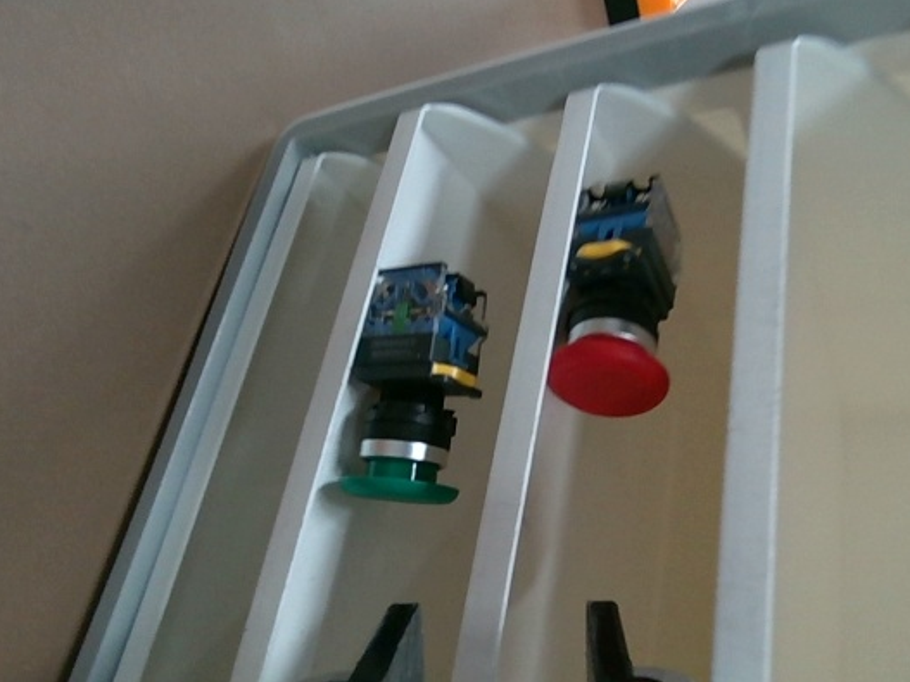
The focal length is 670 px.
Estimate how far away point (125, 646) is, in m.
0.23
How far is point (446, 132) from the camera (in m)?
0.26
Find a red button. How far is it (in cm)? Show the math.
Pixel: (605, 375)
Edges: (552, 362), (667, 391)
Size in pixels = sqrt((667 - 552)^2 + (391 - 362)^2) = 119 px
Physical size: about 3.6 cm
Distance from the camera = focal length * physical size / size in pixels = 670 * 3.6 / 119 = 20.3 cm
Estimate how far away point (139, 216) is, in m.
0.25
